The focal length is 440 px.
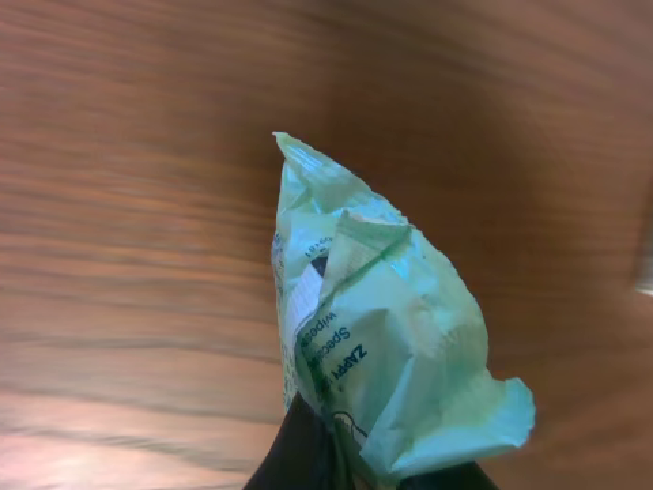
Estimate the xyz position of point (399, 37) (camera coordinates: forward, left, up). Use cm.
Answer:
(20.8, -3.5, 9.9)

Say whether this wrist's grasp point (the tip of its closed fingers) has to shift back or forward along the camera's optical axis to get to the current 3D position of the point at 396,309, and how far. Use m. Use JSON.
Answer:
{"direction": "back", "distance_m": 0.018}

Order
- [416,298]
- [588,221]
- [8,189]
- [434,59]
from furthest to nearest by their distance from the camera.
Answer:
[588,221] → [434,59] → [8,189] → [416,298]

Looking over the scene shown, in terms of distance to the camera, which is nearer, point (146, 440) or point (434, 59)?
point (146, 440)

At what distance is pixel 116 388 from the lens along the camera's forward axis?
0.17m

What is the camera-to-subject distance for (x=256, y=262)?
0.613ft

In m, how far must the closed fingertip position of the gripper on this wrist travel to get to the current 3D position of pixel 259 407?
0.10

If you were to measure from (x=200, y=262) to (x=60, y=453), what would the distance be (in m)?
0.09

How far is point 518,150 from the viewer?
22.4cm

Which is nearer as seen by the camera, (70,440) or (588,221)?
(70,440)

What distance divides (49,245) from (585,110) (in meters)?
0.27

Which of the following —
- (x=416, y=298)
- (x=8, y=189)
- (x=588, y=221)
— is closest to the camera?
(x=416, y=298)

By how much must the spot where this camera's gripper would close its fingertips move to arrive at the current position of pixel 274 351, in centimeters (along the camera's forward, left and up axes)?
(9.3, 2.6, -1.0)

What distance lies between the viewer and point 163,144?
7.02 inches

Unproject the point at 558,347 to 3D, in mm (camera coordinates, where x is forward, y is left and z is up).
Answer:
(228, -123, -55)

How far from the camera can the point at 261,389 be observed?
0.610ft

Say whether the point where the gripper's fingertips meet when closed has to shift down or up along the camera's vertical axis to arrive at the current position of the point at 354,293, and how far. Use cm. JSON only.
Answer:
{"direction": "up", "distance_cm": 2.6}

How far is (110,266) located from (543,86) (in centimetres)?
22.7

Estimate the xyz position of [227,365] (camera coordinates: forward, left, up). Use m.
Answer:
(0.182, 0.040, -0.049)

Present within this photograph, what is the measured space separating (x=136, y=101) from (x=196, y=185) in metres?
0.04

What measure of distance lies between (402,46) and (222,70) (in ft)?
0.28

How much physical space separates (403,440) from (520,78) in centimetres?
21.9

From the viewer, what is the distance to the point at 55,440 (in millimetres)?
165

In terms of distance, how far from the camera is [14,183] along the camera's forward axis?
0.16 meters

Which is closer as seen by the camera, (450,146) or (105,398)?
(105,398)

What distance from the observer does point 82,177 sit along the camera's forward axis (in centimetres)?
17.0

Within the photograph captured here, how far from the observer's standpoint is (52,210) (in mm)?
167
